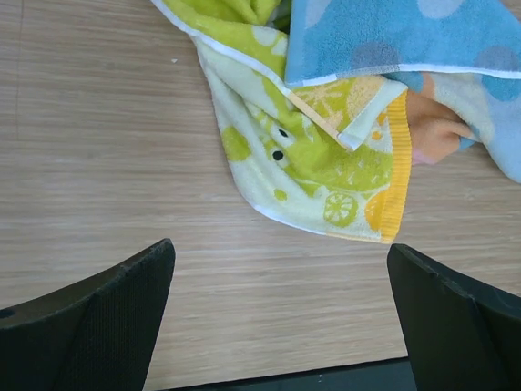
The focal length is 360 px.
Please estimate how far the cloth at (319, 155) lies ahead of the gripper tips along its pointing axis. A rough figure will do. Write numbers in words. One hundred forty-eight millimetres.
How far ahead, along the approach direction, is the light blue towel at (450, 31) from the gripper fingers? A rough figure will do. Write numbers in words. Two hundred forty-one millimetres.
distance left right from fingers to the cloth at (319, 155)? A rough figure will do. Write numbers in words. Twenty-eight millimetres to the right.
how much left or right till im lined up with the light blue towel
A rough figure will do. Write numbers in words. One hundred forty-nine millimetres to the right.
